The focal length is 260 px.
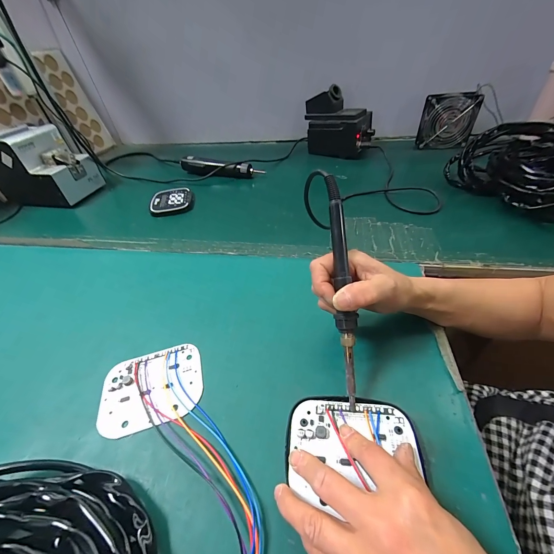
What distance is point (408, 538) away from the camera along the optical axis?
137 mm

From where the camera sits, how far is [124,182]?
0.727 metres

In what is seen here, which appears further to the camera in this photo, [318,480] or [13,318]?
[13,318]

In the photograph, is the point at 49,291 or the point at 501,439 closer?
the point at 501,439

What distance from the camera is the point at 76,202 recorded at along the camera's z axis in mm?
620

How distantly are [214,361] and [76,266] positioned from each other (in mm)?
336

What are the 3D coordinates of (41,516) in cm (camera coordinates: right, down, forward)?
(-16.1, 16.3, 17.9)

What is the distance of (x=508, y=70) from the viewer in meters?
0.845

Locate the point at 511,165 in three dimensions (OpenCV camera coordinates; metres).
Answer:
(0.442, -0.211, 0.495)

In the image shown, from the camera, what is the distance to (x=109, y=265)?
44.1cm

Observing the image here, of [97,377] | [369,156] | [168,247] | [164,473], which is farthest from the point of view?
[369,156]

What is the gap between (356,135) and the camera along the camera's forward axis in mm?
683

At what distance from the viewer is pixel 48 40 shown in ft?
2.522

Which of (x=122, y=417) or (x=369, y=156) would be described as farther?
(x=369, y=156)

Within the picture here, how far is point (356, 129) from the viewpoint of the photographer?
26.50 inches

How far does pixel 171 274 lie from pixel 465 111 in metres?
0.791

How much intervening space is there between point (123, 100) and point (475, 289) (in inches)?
45.64

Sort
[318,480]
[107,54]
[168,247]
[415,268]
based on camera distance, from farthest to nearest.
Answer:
1. [107,54]
2. [168,247]
3. [415,268]
4. [318,480]

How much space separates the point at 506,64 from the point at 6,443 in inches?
54.84

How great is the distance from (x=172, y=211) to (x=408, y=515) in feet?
1.903

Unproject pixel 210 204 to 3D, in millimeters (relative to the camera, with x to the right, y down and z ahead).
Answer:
(-155, -169, 608)

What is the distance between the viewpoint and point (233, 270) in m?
0.401

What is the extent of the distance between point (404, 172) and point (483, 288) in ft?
1.474
